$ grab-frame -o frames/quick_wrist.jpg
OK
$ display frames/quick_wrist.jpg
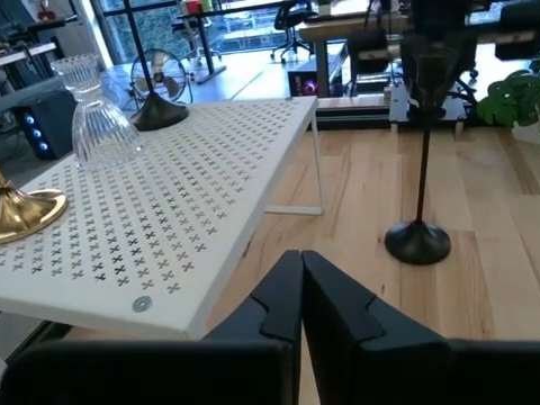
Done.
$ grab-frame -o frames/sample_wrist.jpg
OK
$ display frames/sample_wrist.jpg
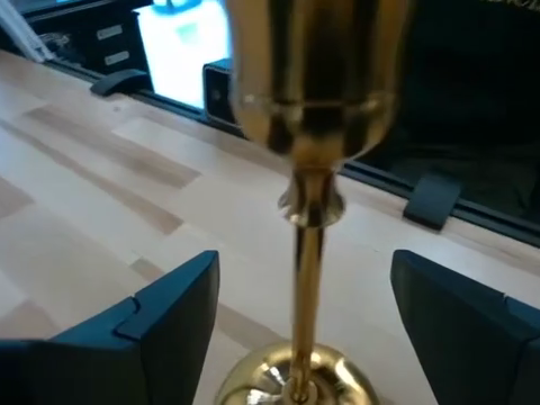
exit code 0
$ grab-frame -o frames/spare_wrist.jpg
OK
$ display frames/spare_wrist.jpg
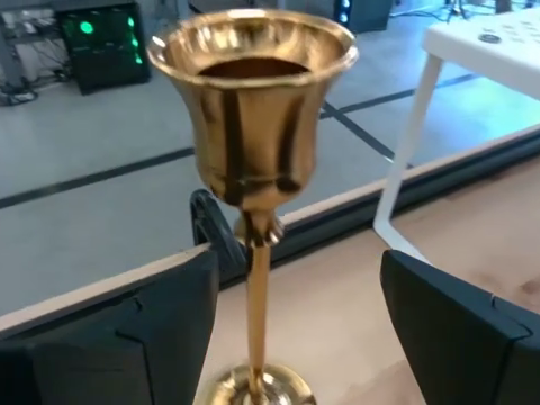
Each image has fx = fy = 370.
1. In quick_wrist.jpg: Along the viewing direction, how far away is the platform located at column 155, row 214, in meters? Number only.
0.256
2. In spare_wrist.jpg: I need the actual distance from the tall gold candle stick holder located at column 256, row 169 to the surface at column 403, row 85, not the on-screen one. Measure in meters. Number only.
2.785
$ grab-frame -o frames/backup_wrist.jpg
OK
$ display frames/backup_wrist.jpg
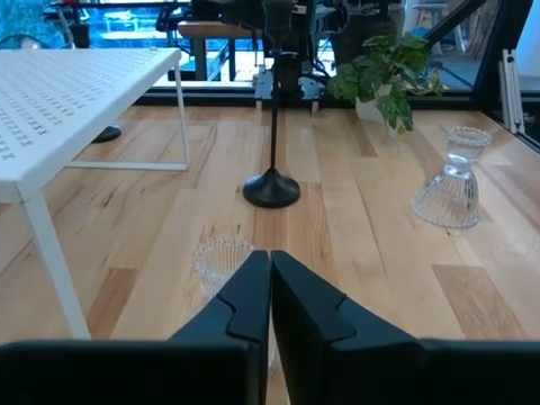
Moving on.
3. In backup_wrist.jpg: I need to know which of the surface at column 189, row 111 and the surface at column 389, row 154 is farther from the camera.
surface at column 189, row 111
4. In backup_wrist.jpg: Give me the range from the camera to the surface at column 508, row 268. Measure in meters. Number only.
0.360
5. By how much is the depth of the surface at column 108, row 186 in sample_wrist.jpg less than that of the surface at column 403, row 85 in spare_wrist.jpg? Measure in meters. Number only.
2.290
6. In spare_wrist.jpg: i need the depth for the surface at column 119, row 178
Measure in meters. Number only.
1.656
